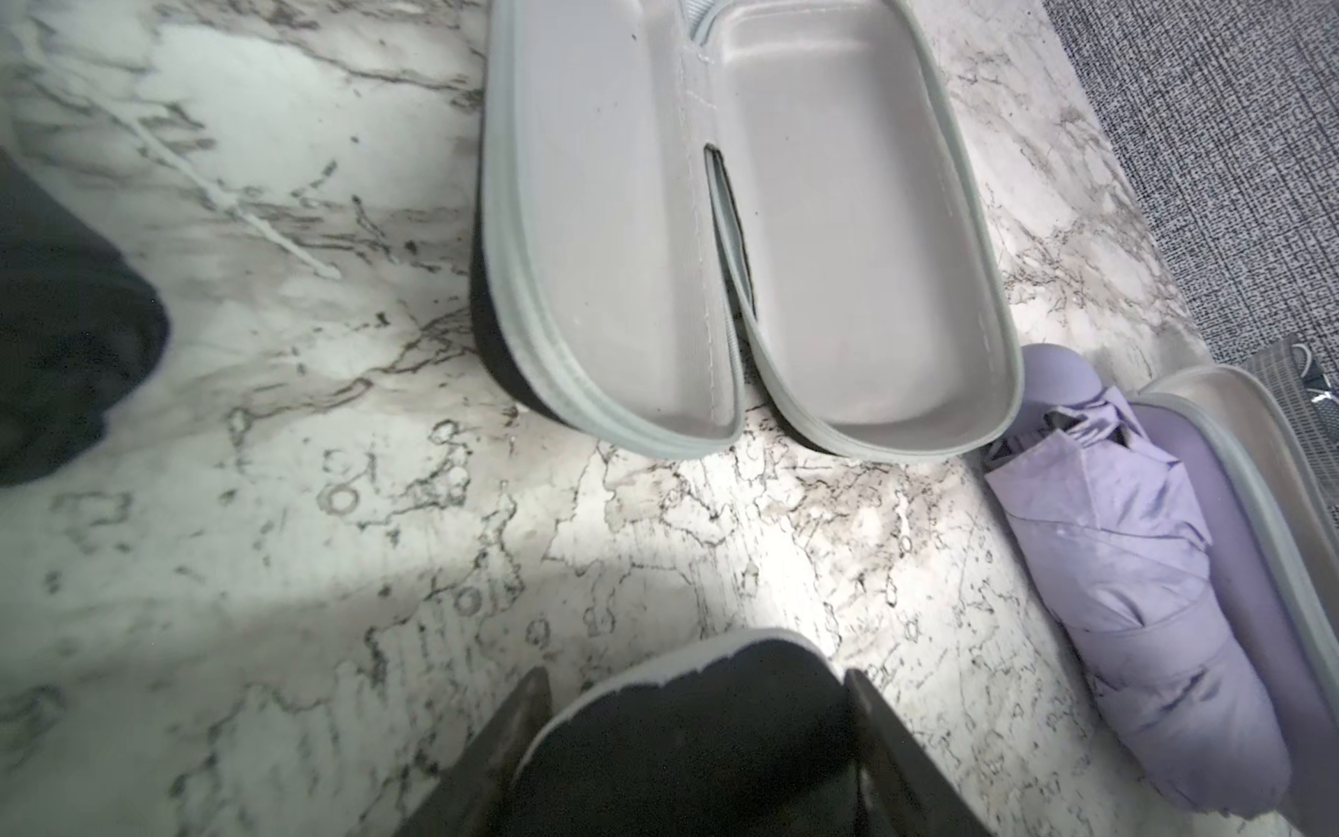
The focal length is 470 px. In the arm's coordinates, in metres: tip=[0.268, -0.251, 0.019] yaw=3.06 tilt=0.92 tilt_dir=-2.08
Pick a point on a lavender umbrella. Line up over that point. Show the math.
Lavender umbrella: at (1131, 579)
Spot straight below the gripper: (654, 682)
Error right in the image ≈ 0.168 m
Error up in the image ≈ 0.023 m
Image right, in the arm's axes = (cos(yaw), sin(yaw)) = (cos(3.06), sin(3.06)) = (-0.997, 0.082)
Image up, in the arm's axes = (-sin(yaw), cos(yaw)) = (-0.082, -0.997)
Move = error right · image right + error up · image up = 0.168 · (-0.997, 0.082) + 0.023 · (-0.082, -0.997) = (-0.169, -0.009) m
Goal = tip + move = (0.268, -0.251) + (-0.169, -0.009) = (0.099, -0.260) m
Distance to move = √((-0.169)² + (-0.009)²) = 0.169 m
Lined up to begin with (within 0.02 m)? 0.169 ≥ 0.02, so no
